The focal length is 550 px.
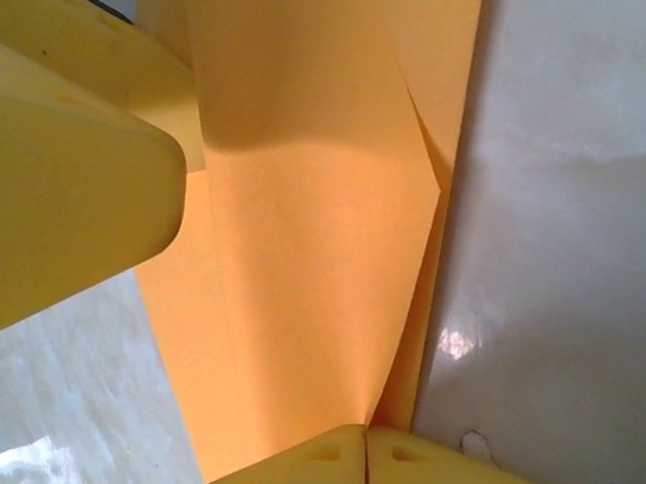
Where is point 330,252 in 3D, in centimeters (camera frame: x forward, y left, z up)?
(9.2, -0.1, -0.2)

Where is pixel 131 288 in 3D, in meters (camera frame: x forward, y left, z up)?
(0.153, 0.052, -0.013)

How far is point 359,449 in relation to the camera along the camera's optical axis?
0.261 ft

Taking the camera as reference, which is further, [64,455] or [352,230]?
[64,455]

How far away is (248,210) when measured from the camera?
0.343ft

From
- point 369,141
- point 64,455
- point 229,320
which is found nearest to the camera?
point 369,141

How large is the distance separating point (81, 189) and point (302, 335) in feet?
0.159

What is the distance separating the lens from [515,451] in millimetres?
75

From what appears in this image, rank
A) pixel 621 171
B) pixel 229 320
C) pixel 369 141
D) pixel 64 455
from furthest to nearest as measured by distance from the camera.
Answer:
pixel 64 455, pixel 229 320, pixel 369 141, pixel 621 171

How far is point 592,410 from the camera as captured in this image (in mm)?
67

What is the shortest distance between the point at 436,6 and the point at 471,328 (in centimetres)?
4.6

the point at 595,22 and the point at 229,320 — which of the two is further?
the point at 229,320

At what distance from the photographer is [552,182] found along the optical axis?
0.220 feet

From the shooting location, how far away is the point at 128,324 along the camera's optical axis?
15.7 cm

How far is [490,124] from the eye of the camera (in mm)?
72

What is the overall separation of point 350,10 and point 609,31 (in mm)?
38

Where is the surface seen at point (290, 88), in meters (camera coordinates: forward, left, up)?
(0.093, 0.005, 0.026)

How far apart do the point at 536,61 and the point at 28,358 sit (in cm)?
22.4

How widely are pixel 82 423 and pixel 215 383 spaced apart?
9.1 cm

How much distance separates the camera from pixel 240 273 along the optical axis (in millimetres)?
109

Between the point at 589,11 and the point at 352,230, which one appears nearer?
the point at 589,11

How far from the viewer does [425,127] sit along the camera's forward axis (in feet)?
0.253

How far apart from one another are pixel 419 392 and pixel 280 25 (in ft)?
0.212
